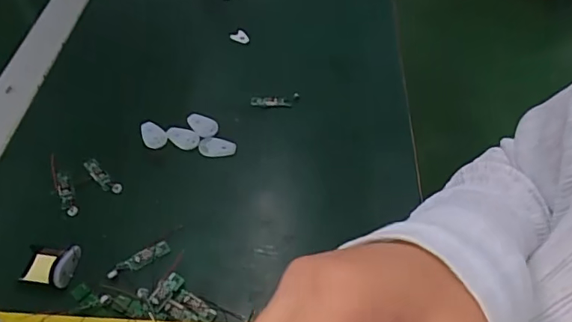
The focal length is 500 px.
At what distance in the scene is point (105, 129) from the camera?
495 millimetres

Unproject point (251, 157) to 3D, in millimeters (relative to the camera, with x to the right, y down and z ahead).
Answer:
(-33, -3, 478)

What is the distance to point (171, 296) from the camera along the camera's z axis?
383mm

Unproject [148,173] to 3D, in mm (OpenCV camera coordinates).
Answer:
(-129, 12, 468)

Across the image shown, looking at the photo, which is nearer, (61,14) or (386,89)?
(61,14)

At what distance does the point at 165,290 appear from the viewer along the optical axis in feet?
1.26

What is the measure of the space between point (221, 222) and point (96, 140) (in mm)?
159

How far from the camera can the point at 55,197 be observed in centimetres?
44.8

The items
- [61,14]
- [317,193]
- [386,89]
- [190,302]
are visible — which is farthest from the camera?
[386,89]

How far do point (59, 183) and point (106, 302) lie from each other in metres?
0.14

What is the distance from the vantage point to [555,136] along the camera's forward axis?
27.8cm

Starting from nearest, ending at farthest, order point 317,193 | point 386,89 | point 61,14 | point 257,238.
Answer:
point 257,238
point 317,193
point 61,14
point 386,89

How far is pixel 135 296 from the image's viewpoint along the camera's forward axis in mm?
385

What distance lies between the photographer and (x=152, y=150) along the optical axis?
0.49 meters

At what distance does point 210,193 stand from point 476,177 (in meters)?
0.24

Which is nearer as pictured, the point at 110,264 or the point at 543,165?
the point at 543,165

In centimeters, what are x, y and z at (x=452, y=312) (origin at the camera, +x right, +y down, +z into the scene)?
(5.1, 4.7, 15.3)

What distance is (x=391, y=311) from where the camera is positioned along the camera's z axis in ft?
0.49

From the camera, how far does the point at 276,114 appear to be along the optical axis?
20.18 inches

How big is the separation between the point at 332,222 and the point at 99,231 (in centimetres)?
20.2

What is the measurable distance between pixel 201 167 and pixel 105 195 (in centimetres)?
9.0

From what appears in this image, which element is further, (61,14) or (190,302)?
(61,14)

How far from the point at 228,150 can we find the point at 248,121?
0.04m
